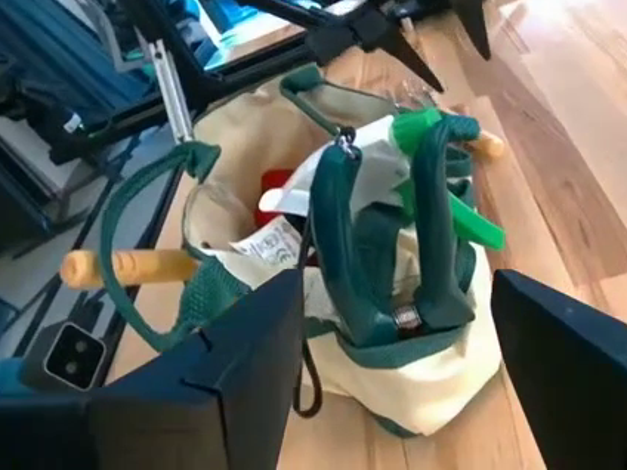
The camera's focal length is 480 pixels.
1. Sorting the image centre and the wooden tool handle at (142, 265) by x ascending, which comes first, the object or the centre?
the object
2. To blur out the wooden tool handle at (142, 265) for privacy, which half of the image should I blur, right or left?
left
